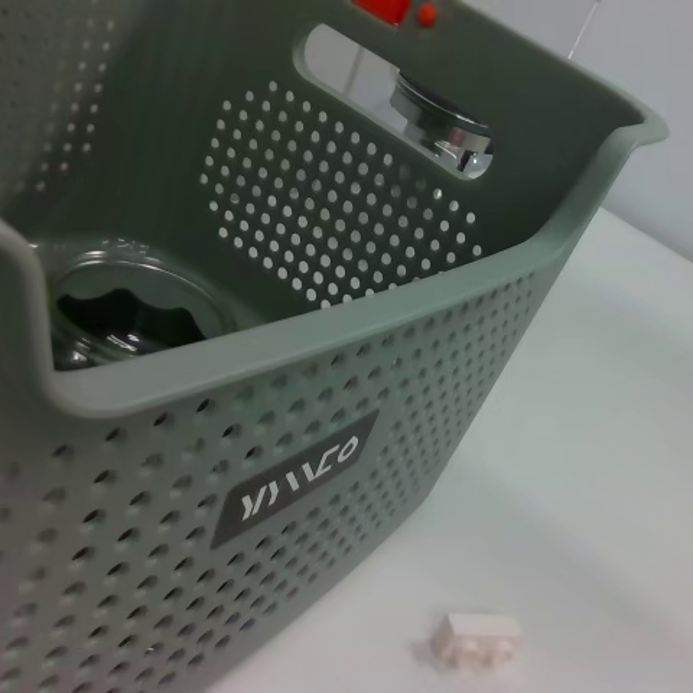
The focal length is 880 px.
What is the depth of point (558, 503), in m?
0.439
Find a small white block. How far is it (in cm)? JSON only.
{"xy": [471, 641], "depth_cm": 32.9}
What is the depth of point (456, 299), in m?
0.219
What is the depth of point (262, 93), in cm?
42.5
